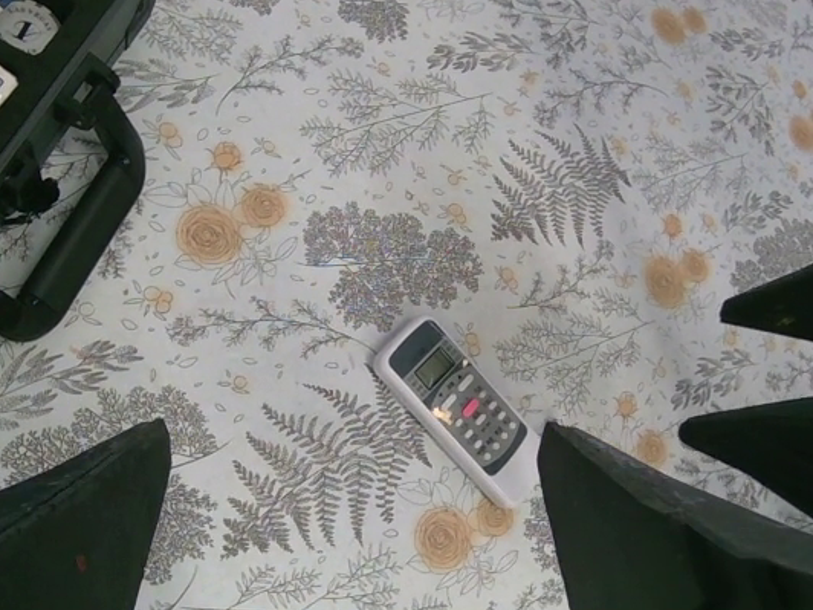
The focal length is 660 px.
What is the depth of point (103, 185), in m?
0.359
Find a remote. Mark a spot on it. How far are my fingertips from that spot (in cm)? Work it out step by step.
Where the fingertips would meet: at (354, 441), depth: about 14.9 cm
Remote: at (448, 396), depth: about 41.6 cm
Ahead = object depth - fingertip depth = 41.6 - 14.9 = 26.7 cm
Right of the fingertips: about 5.6 cm
Down from the fingertips: about 0.5 cm
Straight-line distance = sqrt(ahead^2 + right^2 + down^2) = sqrt(26.7^2 + 5.6^2 + 0.5^2) = 27.3 cm
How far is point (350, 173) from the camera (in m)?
0.448
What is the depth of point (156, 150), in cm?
40.1
